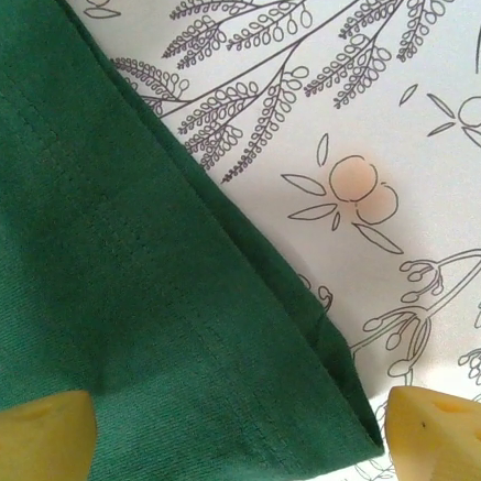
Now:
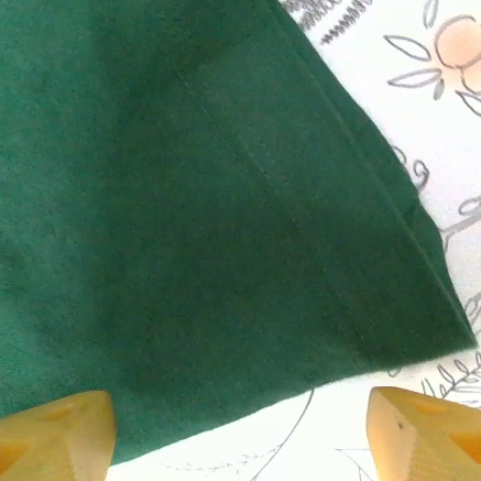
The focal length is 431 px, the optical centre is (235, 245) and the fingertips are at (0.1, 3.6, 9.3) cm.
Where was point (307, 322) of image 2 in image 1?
[225, 444]
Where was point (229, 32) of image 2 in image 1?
[126, 174]
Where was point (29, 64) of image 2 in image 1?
out of view
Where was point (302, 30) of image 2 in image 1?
[201, 170]
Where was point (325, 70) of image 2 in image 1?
[226, 207]
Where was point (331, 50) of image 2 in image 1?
[232, 186]
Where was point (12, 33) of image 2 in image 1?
out of view
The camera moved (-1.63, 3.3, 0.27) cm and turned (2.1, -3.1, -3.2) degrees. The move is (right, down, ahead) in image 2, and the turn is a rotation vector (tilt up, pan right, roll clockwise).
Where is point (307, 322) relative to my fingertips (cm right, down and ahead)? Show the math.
Match in image 1: (225, 444)
Lens distortion: small
Without the rotation = (225, 444) rotated by (-2.1, 3.1, 3.2) degrees = (237, 463)
Parallax in y = 463 - 322 = 141 px
Pixels from centre = 463 - 245 = 218 px
Depth = (focal length * move down - pixels from centre * move ahead) / parallax = (431 * 3.3 - 218 * 0.27) / 141 = (1422.3 - 58.86) / 141 = 1363.44 / 141 = 9.7 cm
Right of the camera = (x - centre x) * depth / focal length = (307 - 235) * 9.7 / 431 = 1.6 cm
Down from the camera = (y - centre y) * depth / focal length = (322 - 245) * 9.7 / 431 = 1.7 cm
Offset = (right, down, depth) - fingertips = (1.6, 1.7, 9.7) - (0.1, 3.6, 9.3) = (1.5, -1.9, 0.4) cm
Between the fingers? maybe
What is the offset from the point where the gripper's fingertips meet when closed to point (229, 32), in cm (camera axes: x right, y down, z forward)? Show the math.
Match in image 1: (126, 174)
Lens distortion: small
Without the rotation = (126, 174) rotated by (-2.1, 3.1, 3.2) degrees = (155, 186)
Parallax in y = 186 - 32 = 154 px
Pixels from centre = 186 - 245 = -59 px
Depth = (focal length * move down - pixels from centre * move ahead) / parallax = (431 * 3.3 - (-59) * 0.27) / 154 = (1422.3 - (-15.93)) / 154 = 1438.23 / 154 = 9.3 cm
Right of the camera = (x - centre x) * depth / focal length = (229 - 235) * 9.3 / 431 = -0.1 cm
Down from the camera = (y - centre y) * depth / focal length = (32 - 245) * 9.3 / 431 = -4.6 cm
Offset = (right, down, depth) - fingertips = (-0.1, -4.6, 9.3) - (0.1, 3.6, 9.3) = (-0.2, -8.2, 0.0) cm
Between the fingers? no
